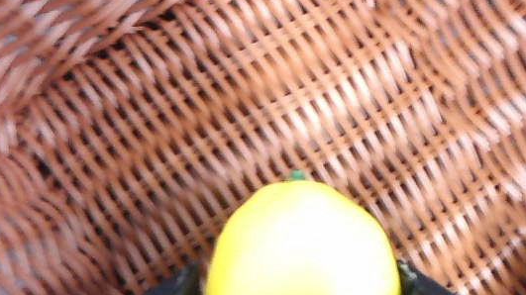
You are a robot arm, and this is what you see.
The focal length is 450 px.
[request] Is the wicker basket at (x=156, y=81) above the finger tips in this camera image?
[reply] Yes.
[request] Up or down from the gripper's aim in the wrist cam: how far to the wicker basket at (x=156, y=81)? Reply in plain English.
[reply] Target offset 50 mm up.
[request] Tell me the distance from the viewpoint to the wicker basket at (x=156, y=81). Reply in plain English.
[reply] It's 164 mm away.
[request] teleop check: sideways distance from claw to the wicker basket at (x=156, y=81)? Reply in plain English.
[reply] Roughly 51 mm to the left.
